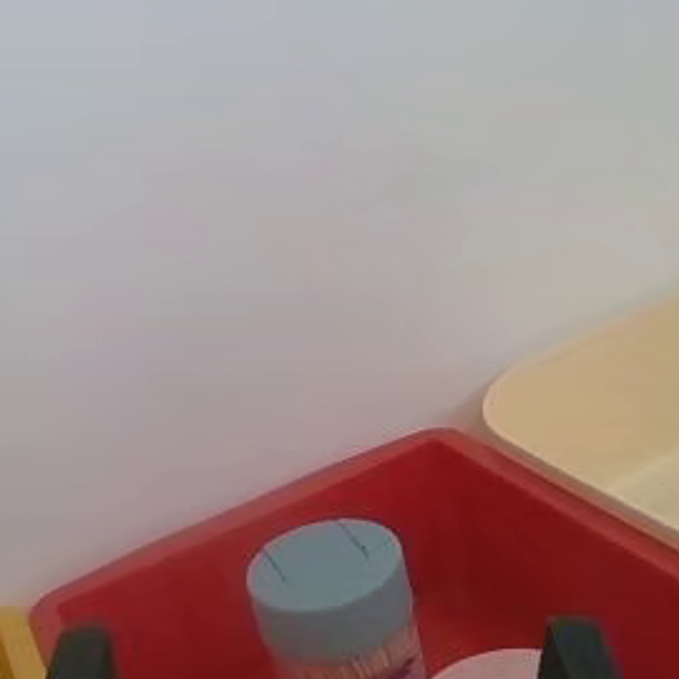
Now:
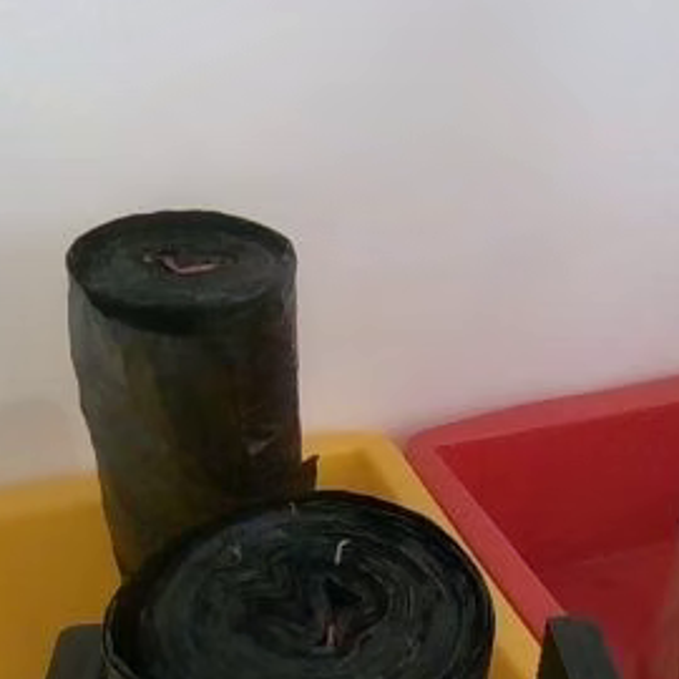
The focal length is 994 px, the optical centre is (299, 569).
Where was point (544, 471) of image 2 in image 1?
[181, 599]
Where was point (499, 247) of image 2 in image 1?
[45, 426]
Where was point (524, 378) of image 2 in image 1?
[133, 524]
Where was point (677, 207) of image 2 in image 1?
[209, 348]
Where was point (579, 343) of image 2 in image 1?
[174, 481]
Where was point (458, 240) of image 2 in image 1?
[0, 431]
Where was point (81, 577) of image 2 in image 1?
out of view
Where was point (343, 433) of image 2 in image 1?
out of view
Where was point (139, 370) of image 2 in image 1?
out of view
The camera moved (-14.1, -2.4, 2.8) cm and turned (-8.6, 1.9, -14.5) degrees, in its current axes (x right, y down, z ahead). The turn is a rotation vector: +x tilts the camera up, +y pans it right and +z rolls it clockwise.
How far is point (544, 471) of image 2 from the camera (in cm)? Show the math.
Same point in image 1: (181, 599)
Lens distortion: small
Corrected for the turn = (181, 599) rotated by (8.6, -1.9, 14.5) degrees = (162, 415)
Disparity in x = 162 - 544 = -382 px
Pixels from centre = 162 - 299 = -137 px
Depth = (focal length * move right - pixels from centre * move ahead) / disparity = (994 * (-14.1) - (-137) * 2.8) / (-382) = (-14015.4 - (-383.6)) / (-382) = -13631.8 / (-382) = 35.7 cm
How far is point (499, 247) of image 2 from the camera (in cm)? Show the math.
Same point in image 1: (45, 426)
Lens distortion: small
Corrected for the turn = (45, 426) rotated by (8.6, -1.9, 14.5) degrees = (65, 202)
Disparity in x = 65 - 499 = -434 px
Pixels from centre = 65 - 299 = -234 px
Depth = (focal length * move right - pixels from centre * move ahead) / disparity = (994 * (-14.1) - (-234) * 2.8) / (-434) = (-14015.4 - (-655.2)) / (-434) = -13360.2 / (-434) = 30.8 cm
